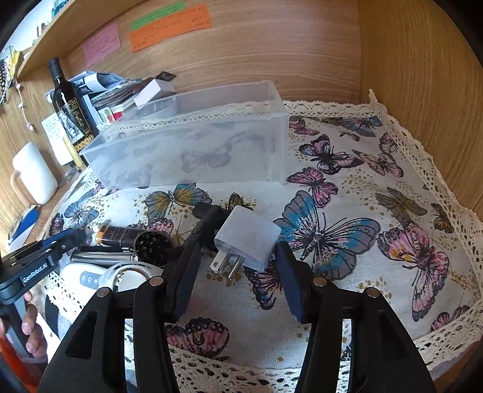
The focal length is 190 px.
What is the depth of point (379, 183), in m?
0.164
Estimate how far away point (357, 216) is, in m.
0.133
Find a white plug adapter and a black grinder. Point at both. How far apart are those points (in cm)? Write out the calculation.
White plug adapter: at (247, 238), depth ≈ 11.4 cm
Black grinder: at (149, 246), depth ≈ 12.8 cm
Difference in the image plane ≈ 7.4 cm
Depth difference = 12.8 − 11.4 = 1.4 cm
Straight-line distance = √(difference in the image plane² + depth difference²) = √(7.4² + 1.4²) = 7.5 cm
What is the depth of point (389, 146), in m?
0.206
